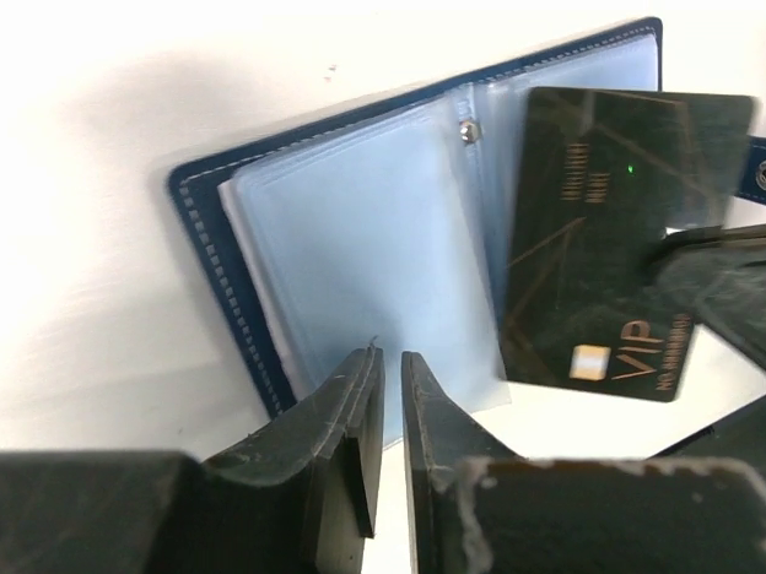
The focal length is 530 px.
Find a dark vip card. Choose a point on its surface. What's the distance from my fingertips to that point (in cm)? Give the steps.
Where the fingertips would meet: at (390, 359), depth ≈ 14.9 cm
Dark vip card: at (632, 153), depth ≈ 13.4 cm
Ahead = object depth − fingertip depth = 13.4 − 14.9 = -1.5 cm
Right of the fingertips ≈ 6.2 cm
Down from the fingertips ≈ -5.4 cm
Straight-line distance = √(ahead² + right² + down²) = √((-1.5)² + 6.2² + (-5.4)²) = 8.4 cm
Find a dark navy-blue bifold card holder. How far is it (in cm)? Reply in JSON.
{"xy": [348, 215], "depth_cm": 13.6}
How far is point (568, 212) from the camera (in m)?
0.146
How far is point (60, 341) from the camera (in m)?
0.122
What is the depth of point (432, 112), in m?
0.139
